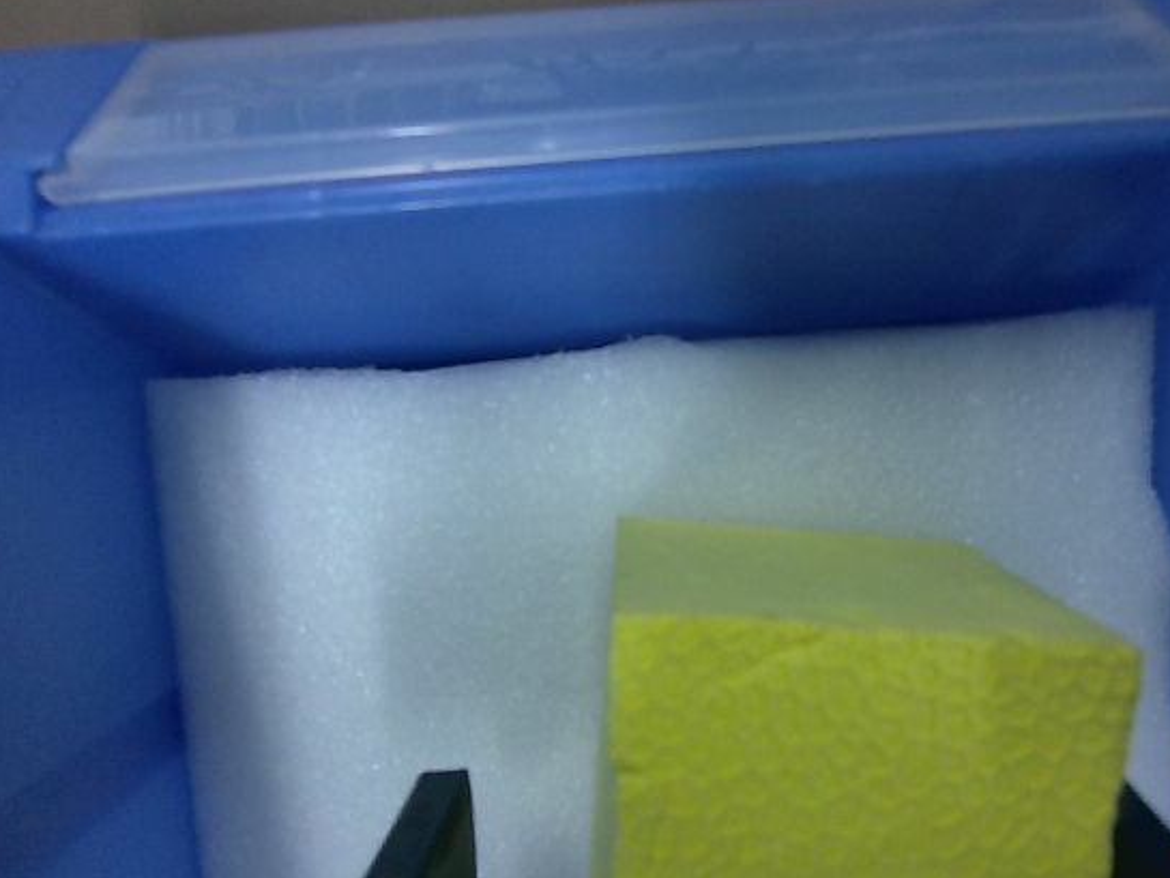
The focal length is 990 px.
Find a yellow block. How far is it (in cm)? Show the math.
Location: (870, 735)
Edge pixels: (611, 733), (1120, 772)
Size in pixels = sqrt((1120 - 611)^2 + (772 - 733)^2) = 510 px
Real size ≈ 5.7 cm
Depth = focal length * real size / size in pixels = 990 * 5.7 / 510 = 11.1 cm
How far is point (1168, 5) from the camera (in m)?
0.146
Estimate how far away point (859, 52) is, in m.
0.144
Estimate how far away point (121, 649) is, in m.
0.155
